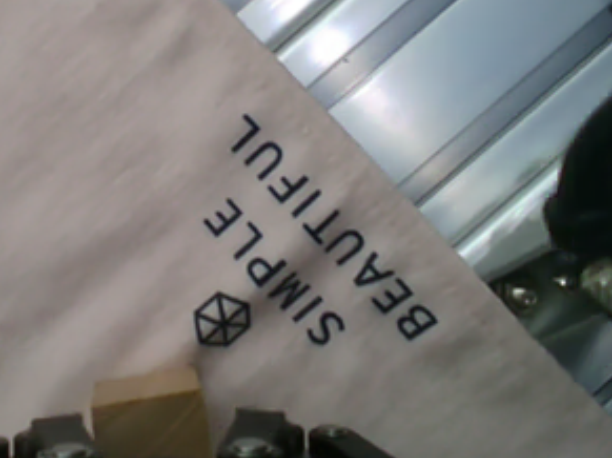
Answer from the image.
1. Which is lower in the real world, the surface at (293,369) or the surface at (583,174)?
The surface at (293,369).
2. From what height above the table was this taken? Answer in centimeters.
Roughly 28 cm.
